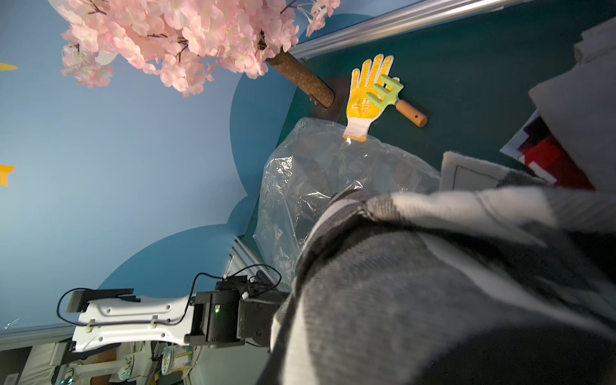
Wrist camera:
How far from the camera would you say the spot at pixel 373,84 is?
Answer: About 23.3 inches.
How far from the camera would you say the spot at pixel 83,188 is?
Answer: About 23.7 inches.
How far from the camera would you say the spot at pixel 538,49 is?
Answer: About 14.2 inches.
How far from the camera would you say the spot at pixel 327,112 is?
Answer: About 27.7 inches.
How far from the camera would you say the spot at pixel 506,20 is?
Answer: About 15.9 inches.
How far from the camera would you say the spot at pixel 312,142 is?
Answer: About 25.7 inches.
